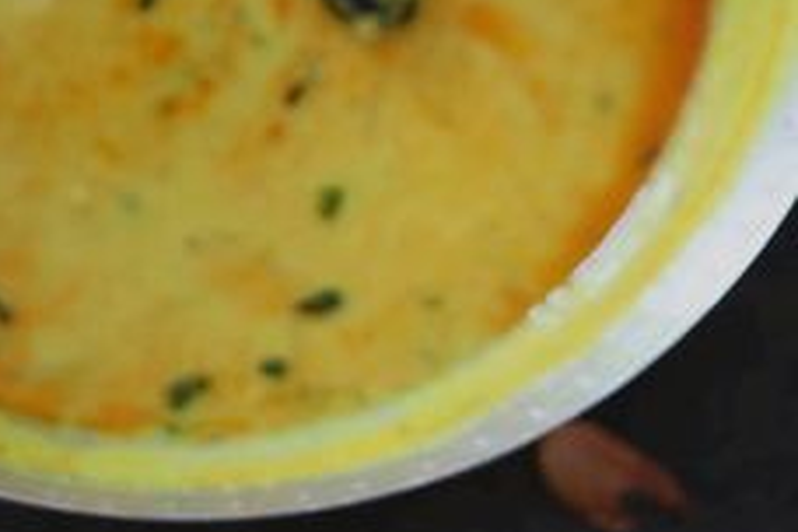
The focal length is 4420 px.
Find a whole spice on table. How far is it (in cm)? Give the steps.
Position in the image: (607, 477)
Opposite edges: (537, 446), (684, 512)
Apparent size = sqrt((684 - 537)^2 + (512 - 446)^2) = 161 px
Real size: about 3.3 cm
Distance = focal length * real size / apparent size = 4420 * 3.3 / 161 = 90.6 cm
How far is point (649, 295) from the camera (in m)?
0.891
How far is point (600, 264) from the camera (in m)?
0.909
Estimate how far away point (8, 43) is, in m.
0.918
